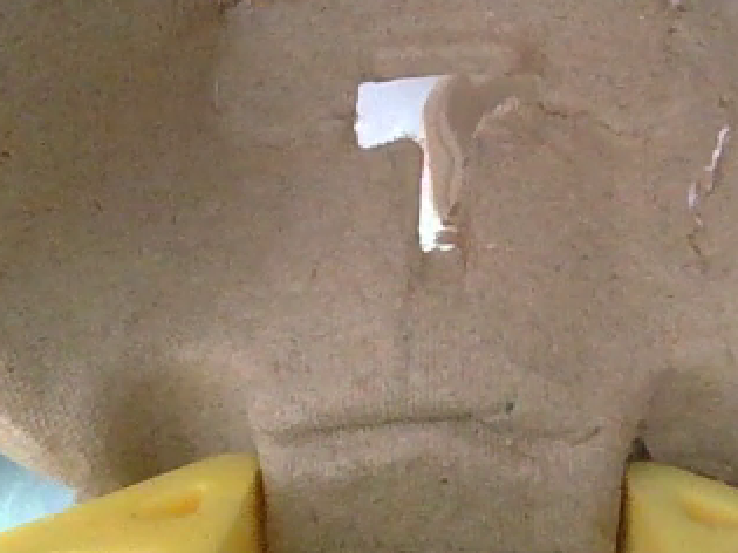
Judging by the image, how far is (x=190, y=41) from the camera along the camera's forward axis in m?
0.098

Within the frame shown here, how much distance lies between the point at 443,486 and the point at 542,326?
0.018m

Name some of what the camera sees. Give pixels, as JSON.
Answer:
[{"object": "brown cardboard cup carrier", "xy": [439, 12]}]

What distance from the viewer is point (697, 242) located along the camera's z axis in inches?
3.65

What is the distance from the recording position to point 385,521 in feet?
0.292

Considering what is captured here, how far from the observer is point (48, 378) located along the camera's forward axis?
8.9cm

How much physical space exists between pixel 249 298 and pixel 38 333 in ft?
0.066

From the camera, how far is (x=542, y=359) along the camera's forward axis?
88mm

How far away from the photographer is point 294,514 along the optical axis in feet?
0.291

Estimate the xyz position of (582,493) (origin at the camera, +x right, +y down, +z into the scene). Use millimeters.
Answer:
(20, 20, 86)

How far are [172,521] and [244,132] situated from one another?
4.3cm

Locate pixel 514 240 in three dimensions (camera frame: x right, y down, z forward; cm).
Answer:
(1.5, -0.4, 9.4)

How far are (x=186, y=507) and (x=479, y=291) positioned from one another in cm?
3.3

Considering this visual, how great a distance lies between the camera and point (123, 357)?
9.3cm

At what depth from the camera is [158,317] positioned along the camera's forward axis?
0.311 ft
